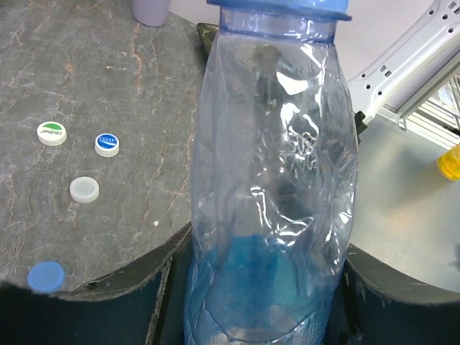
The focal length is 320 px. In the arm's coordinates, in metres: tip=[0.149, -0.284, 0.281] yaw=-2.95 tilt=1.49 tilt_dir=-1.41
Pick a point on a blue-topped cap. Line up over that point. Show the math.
Blue-topped cap: at (330, 4)
Spot straight below the gripper: (175, 327)
Offset right in the image ≈ -0.020 m (as if seen from straight overhead; perspective puts the point's pixel right of the landing spot)
Offset up in the image ≈ 0.004 m
Image right, in the arm's axes = (cos(yaw), sin(yaw)) = (cos(-2.95), sin(-2.95)) = (-0.982, -0.190)
Image up, in the arm's axes = (-sin(yaw), cos(yaw)) = (0.190, -0.982)
Move = offset right · image right + offset up · image up = -0.020 · (-0.982, -0.190) + 0.004 · (0.190, -0.982) = (0.020, 0.000) m
New position = tip + move = (0.149, -0.284) + (0.020, 0.000) = (0.169, -0.284) m
Distance to move = √(0.020² + 0.000²) = 0.02000 m
Already lined up (within 0.02 m)? 0.02000 ≥ 0.02, so no
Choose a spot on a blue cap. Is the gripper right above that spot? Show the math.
Blue cap: at (45, 279)
Spot straight below the gripper: (175, 327)
Offset right in the image ≈ -0.140 m
Offset up in the image ≈ 0.034 m
Image right, in the arm's axes = (cos(yaw), sin(yaw)) = (cos(-2.95), sin(-2.95)) = (-0.982, -0.190)
Image up, in the arm's axes = (-sin(yaw), cos(yaw)) = (0.190, -0.982)
Move = offset right · image right + offset up · image up = -0.140 · (-0.982, -0.190) + 0.034 · (0.190, -0.982) = (0.144, -0.007) m
New position = tip + move = (0.149, -0.284) + (0.144, -0.007) = (0.293, -0.291) m
Distance to move = √(0.144² + (-0.007)²) = 0.144 m
Lined up (within 0.02 m)? 0.144 ≥ 0.02, so no
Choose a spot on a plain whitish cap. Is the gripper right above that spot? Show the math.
Plain whitish cap: at (84, 189)
Spot straight below the gripper: (175, 327)
Offset right in the image ≈ -0.135 m
Offset up in the image ≈ 0.146 m
Image right, in the arm's axes = (cos(yaw), sin(yaw)) = (cos(-2.95), sin(-2.95)) = (-0.982, -0.190)
Image up, in the arm's axes = (-sin(yaw), cos(yaw)) = (0.190, -0.982)
Move = offset right · image right + offset up · image up = -0.135 · (-0.982, -0.190) + 0.146 · (0.190, -0.982) = (0.160, -0.118) m
New position = tip + move = (0.149, -0.284) + (0.160, -0.118) = (0.309, -0.402) m
Distance to move = √(0.160² + (-0.118)²) = 0.199 m
Lined up (within 0.02 m)? 0.199 ≥ 0.02, so no
